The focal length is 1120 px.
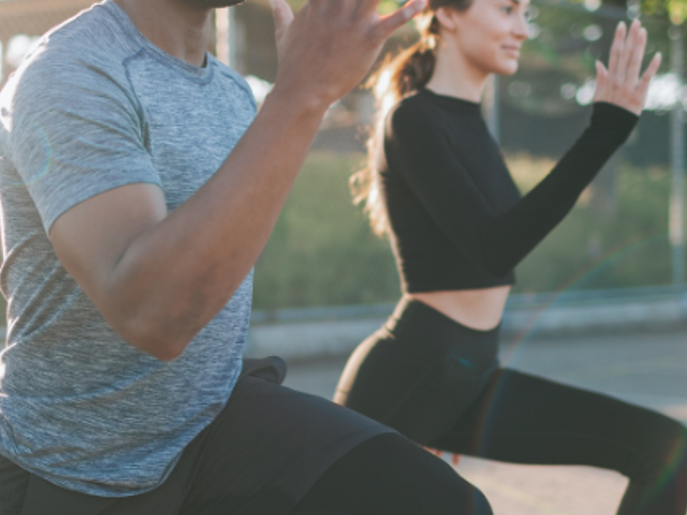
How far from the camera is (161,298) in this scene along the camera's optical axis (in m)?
1.56

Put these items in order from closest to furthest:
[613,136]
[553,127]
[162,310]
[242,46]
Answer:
[162,310]
[613,136]
[242,46]
[553,127]

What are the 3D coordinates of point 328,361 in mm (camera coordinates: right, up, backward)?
(-158, -1045, -11207)

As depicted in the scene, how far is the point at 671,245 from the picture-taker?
15.1 meters

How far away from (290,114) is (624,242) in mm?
13794

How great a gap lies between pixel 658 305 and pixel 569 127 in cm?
292

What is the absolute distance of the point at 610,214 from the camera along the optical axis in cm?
1492

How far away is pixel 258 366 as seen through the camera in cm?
240

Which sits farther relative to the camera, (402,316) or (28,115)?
(402,316)

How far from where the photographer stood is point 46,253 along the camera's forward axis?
1918 mm

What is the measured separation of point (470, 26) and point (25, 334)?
1.89 metres

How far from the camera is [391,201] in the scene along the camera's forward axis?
3298 mm

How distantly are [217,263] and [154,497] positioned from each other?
2.14ft

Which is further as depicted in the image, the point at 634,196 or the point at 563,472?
the point at 634,196

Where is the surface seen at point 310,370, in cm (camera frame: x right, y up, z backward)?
(-32, -106, -1056)

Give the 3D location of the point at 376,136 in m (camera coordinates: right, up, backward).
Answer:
(0.10, 0.37, -3.45)

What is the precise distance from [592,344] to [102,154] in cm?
1164

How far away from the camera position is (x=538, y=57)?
43.3 feet

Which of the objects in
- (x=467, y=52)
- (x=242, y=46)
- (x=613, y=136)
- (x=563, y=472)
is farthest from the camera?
(x=242, y=46)

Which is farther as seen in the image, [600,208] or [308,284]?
[600,208]

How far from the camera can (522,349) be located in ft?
40.0

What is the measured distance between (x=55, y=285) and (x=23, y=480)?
370mm

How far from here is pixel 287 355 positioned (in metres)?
11.0
